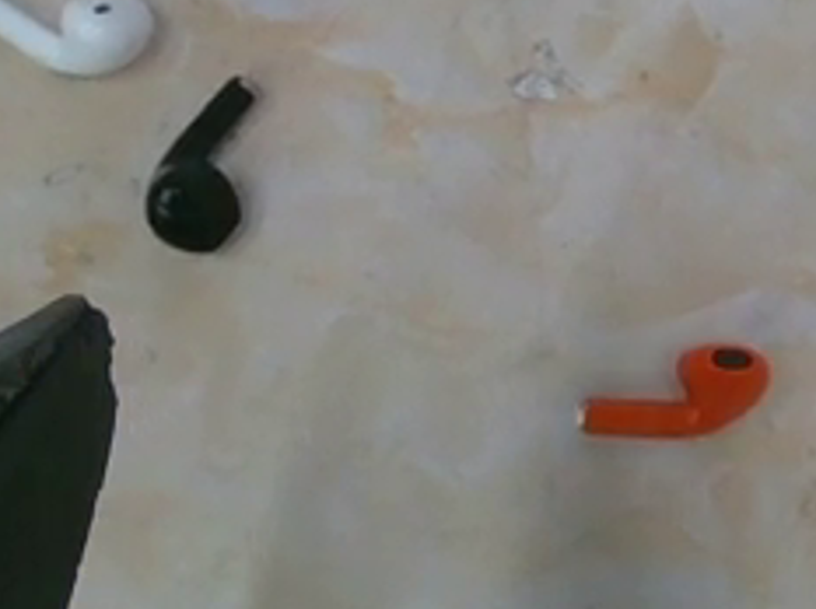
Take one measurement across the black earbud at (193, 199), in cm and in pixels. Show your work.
True size ≈ 2.5 cm
Endpoints: (188, 249), (204, 110)
Size in pixels = √((204 - 188)² + (249 - 110)²) = 140 px
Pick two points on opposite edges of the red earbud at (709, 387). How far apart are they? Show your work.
True size ≈ 2.8 cm
Endpoints: (614, 435), (764, 360)
Size in pixels = √((764 - 614)² + (435 - 360)²) = 168 px
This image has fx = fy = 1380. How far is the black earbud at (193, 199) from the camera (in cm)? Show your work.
Depth = focal length · true size / size in pixels = 1380 · 2.5 / 140 = 24.6 cm
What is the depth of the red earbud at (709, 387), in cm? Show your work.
Depth = focal length · true size / size in pixels = 1380 · 2.8 / 168 = 23.0 cm
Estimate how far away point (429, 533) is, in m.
0.225
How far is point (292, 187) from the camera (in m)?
0.244
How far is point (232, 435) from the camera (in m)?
0.230
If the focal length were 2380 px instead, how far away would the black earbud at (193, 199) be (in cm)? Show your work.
Depth = focal length · true size / size in pixels = 2380 · 2.5 / 140 = 42.5 cm
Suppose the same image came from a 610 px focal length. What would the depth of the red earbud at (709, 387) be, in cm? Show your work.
Depth = focal length · true size / size in pixels = 610 · 2.8 / 168 = 10.2 cm
